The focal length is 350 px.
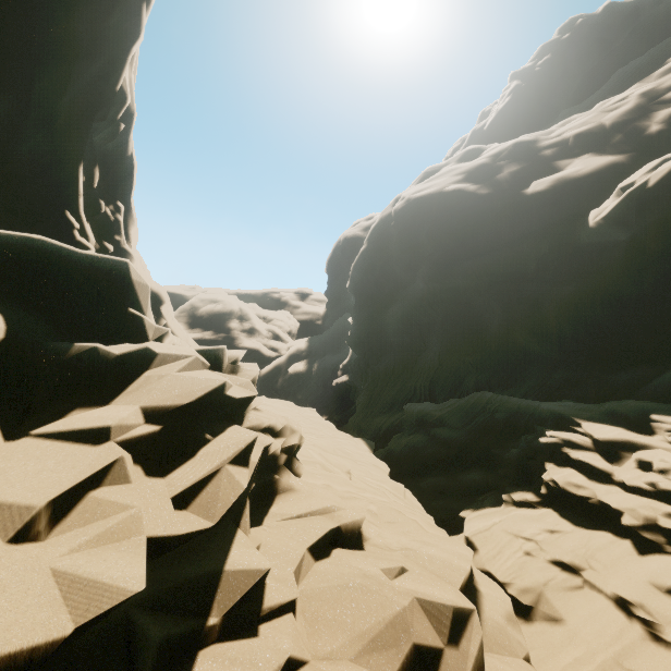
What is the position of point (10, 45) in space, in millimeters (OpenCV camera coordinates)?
(-9156, -8177, 9672)

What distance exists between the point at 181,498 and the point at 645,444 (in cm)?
1626

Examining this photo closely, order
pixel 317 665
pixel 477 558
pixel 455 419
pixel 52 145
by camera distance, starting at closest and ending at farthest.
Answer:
pixel 317 665
pixel 477 558
pixel 52 145
pixel 455 419

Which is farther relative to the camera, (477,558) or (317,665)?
(477,558)

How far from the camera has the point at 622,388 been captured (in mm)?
17134

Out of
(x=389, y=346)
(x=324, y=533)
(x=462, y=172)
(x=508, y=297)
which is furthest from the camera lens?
(x=389, y=346)

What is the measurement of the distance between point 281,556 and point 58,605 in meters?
2.62

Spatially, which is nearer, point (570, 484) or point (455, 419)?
point (570, 484)

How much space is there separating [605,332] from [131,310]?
77.3ft

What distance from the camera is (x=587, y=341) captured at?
20.6m

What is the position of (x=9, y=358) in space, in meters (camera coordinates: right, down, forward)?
(-2.85, 0.20, 3.02)

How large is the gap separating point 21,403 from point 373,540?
4.92 meters

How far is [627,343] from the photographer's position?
1917cm

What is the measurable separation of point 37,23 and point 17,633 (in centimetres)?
1509

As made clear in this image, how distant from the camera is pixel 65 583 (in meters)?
2.01

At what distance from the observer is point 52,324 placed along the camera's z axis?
369 centimetres

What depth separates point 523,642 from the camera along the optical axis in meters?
5.64

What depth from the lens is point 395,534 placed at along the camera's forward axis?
597 centimetres

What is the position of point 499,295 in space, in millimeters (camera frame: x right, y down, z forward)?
(12418, -3029, 26475)

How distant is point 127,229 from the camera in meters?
21.0

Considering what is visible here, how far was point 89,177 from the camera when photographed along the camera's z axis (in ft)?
51.3

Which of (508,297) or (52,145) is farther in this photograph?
(508,297)

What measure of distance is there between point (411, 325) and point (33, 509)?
37.6 m
